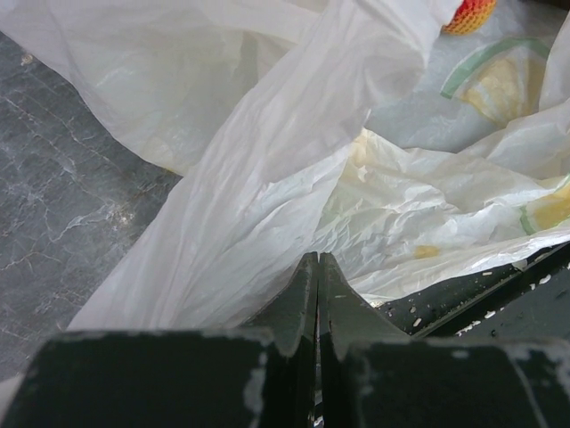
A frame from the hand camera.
[request] Report the depth value at point (414, 167).
[reply] 17 cm
[request] Work out how far point (533, 99) is from the camera's viewpoint.
[reply] 19 cm
[request] Point (68, 41) — depth?
[reply] 15 cm
[request] Camera-wise, point (86, 31) or point (485, 283), which is closer?
[reply] point (86, 31)
[request] Length of the straight line joining point (129, 76) and point (533, 99)?
[reply] 19 cm
[request] Roughly how far is point (224, 163) from point (414, 167) in the actual scene?
[reply] 9 cm
